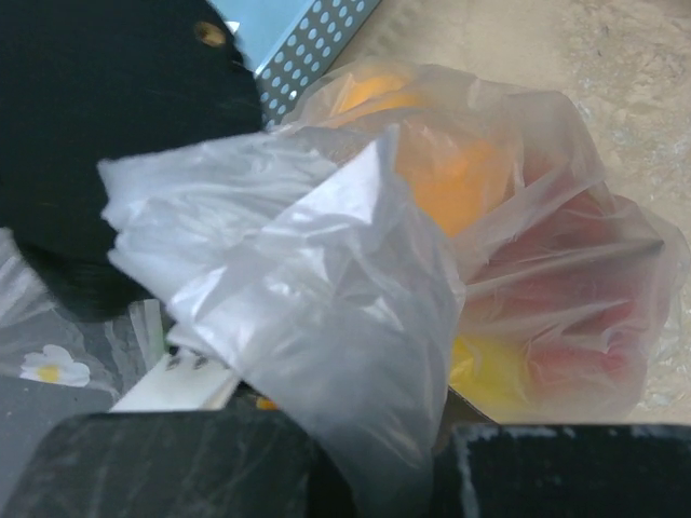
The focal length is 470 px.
Query: Calculate the distance from point (419, 57) to point (676, 362). [inches] Return JSON.
Result: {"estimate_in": 12.2}
Query: Is point (680, 405) nearer than 5.1 inches to the camera or not? Return JSON.
Result: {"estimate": false}
Query: Which has more distance from the camera: point (4, 258) or point (58, 182)? Return JSON.
Result: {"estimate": "point (4, 258)"}
Query: Depth reading at point (419, 57)? [inches] Return JSON.
Result: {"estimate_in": 15.1}
Query: Compute the depth of point (676, 362) in camera coordinates. [inches] Return JSON.
Result: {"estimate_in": 12.3}
Query: How far is point (242, 421) from me, looking through this camera? [inches] Return JSON.
Result: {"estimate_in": 1.3}
Query: Checking: how far is point (252, 95) from my camera right now? [inches] Return JSON.
Result: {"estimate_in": 3.9}
Query: Please compute the straight-line distance between point (242, 421) and point (4, 258). [inches] Return JSON.
Result: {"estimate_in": 9.2}
